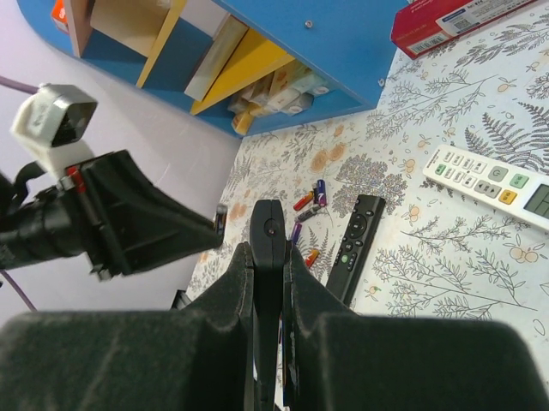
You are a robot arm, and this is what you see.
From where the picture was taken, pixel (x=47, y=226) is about 10.9 in away.
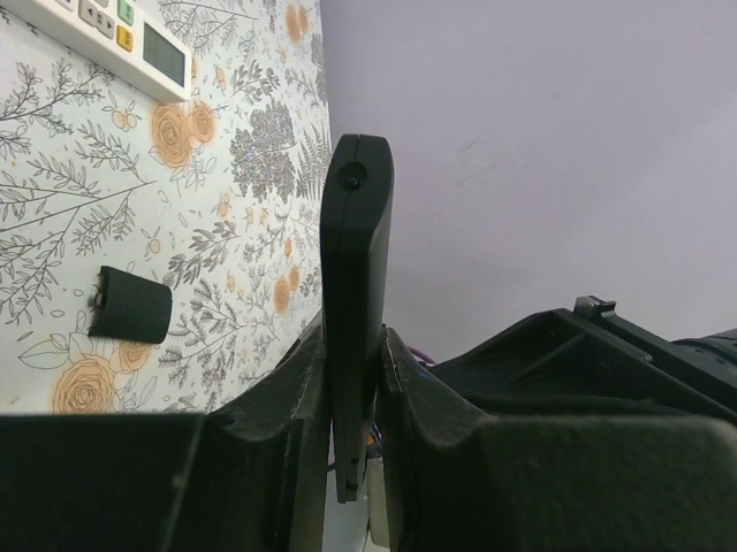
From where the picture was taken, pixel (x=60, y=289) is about 8.6 in away.
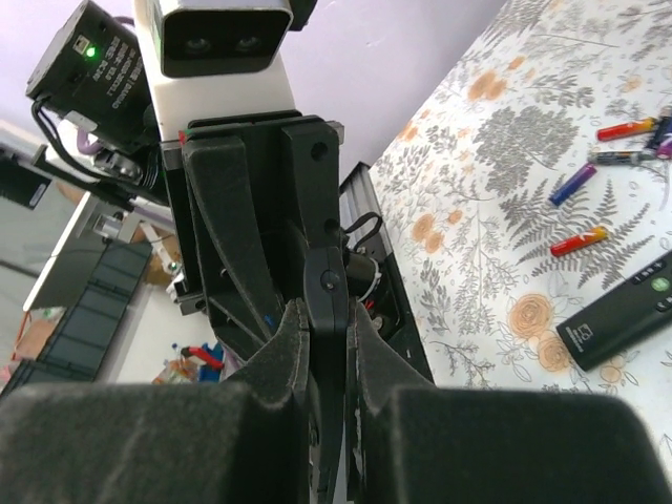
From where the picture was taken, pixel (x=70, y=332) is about 90.1 in away.
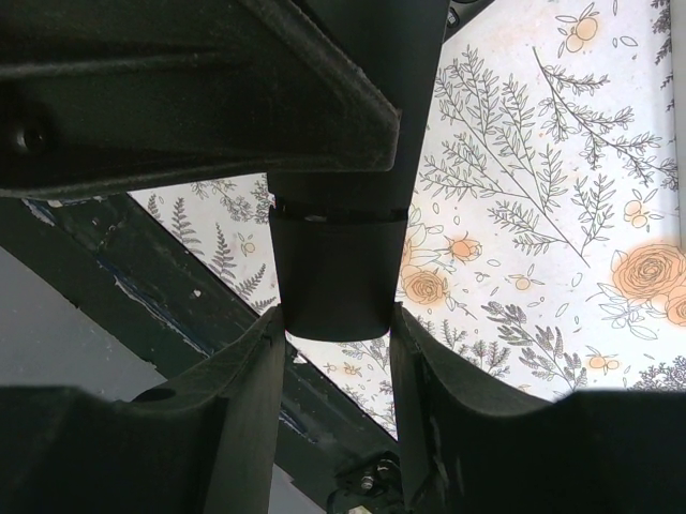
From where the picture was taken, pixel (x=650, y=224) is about 9.8 in away.
